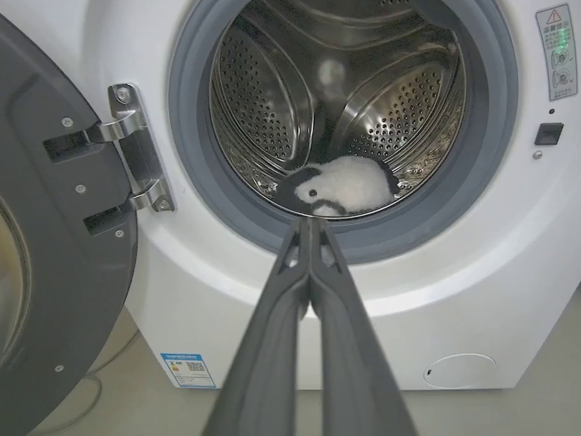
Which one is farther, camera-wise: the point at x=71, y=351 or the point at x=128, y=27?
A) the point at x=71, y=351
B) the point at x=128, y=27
A) the point at x=71, y=351
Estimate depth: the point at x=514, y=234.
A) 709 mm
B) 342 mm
B) 342 mm
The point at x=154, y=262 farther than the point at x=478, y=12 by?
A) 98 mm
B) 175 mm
B) 175 mm
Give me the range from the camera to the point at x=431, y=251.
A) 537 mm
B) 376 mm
B) 376 mm
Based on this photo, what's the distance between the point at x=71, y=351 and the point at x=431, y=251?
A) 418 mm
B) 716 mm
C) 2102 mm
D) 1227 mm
A) 418 mm
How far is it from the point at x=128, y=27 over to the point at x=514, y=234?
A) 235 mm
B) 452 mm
B) 452 mm
